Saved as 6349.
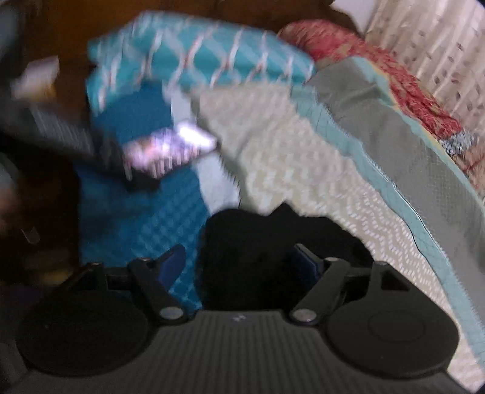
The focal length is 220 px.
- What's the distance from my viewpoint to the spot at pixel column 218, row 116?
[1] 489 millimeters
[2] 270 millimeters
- [1] 489 millimeters
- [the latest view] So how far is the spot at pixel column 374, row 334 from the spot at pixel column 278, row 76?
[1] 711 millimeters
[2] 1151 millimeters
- [1] 711 millimeters
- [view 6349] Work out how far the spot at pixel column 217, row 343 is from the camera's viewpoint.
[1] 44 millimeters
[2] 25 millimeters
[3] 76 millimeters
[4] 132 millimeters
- [1] 44 millimeters
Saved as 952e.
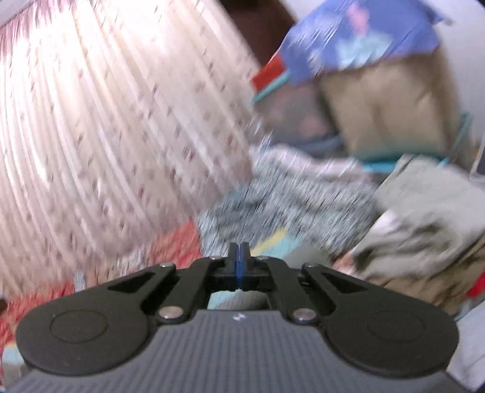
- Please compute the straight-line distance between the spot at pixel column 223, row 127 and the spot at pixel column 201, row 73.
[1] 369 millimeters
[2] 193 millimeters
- [1] 369 millimeters
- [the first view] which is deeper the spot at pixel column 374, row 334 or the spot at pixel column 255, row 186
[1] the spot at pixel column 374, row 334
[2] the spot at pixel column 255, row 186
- [2] the spot at pixel column 255, row 186
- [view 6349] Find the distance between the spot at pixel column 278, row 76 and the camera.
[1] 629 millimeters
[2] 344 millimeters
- [1] 629 millimeters
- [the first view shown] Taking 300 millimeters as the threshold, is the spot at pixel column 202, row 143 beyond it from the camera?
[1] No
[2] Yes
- [2] Yes
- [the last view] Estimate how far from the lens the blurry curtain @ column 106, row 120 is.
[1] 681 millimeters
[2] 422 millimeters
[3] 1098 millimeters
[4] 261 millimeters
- [3] 1098 millimeters
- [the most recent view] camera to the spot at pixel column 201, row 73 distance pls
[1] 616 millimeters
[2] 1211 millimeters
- [2] 1211 millimeters
